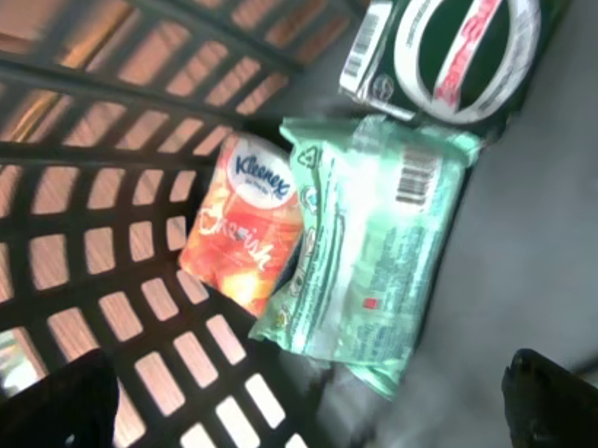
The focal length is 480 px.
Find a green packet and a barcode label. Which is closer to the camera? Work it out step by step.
Green packet: at (379, 171), depth ≈ 18.7 cm
Barcode label: at (379, 10), depth ≈ 16.1 cm
Depths: 16.1 < 18.7
Closer: barcode label
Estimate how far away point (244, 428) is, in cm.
21.5
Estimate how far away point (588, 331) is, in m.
0.20
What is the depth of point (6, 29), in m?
0.12
